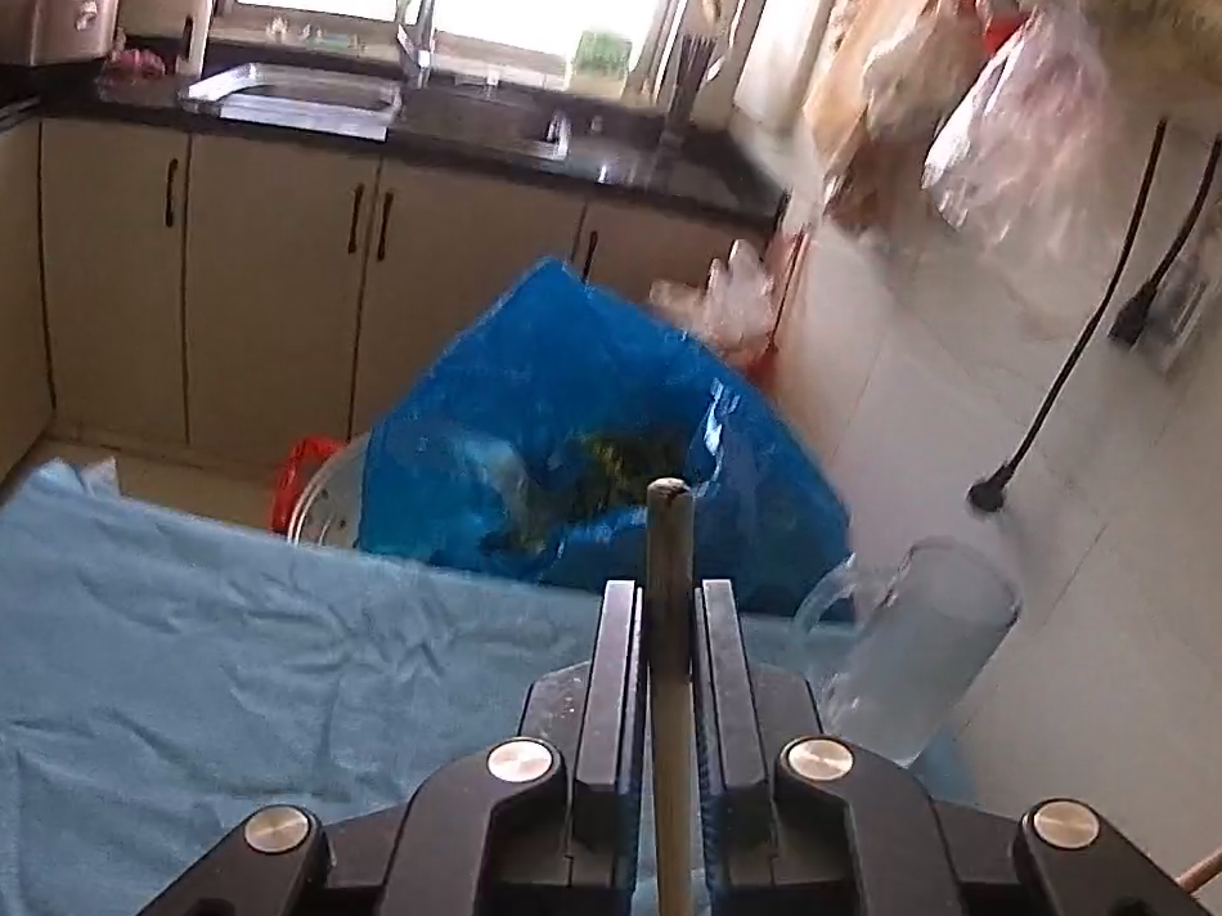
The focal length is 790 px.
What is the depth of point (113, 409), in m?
1.40
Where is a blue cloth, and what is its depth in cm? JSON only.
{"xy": [122, 674], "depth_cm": 36.0}
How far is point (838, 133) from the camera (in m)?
0.93
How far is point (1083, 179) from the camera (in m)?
0.56
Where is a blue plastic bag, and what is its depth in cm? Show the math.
Position in the image: (472, 471)
Edges: (405, 399), (815, 463)
Apparent size = sqrt((815 - 405)^2 + (463 - 399)^2) = 415 px
True size ≈ 40.0 cm
Depth = focal length * true size / apparent size = 790 * 40.0 / 415 = 76.1 cm
